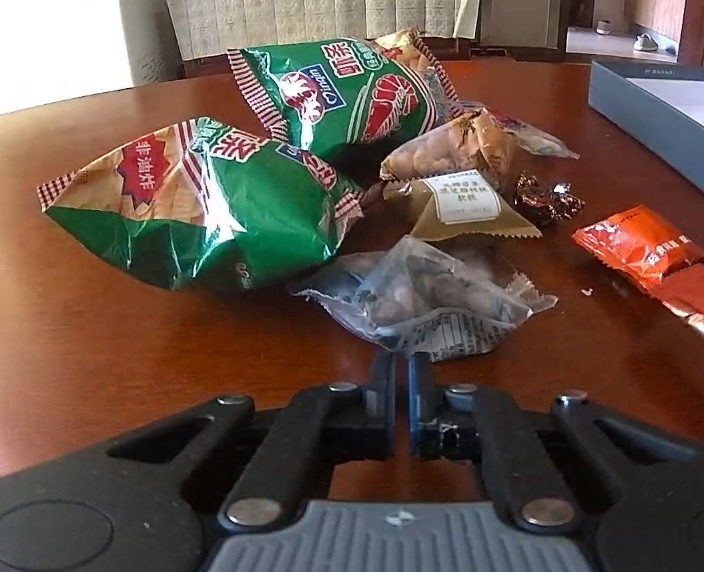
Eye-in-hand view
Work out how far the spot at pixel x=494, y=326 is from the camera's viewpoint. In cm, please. 16.7
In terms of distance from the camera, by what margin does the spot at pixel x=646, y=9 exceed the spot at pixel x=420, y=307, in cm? 240.0
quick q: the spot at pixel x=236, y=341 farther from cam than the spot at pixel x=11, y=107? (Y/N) N
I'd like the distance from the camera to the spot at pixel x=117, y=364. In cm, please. 18.9
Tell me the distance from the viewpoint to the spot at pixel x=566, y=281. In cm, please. 21.0
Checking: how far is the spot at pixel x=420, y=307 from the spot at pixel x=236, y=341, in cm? 8.0
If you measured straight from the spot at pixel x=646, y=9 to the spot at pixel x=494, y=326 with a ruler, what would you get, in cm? 361.3
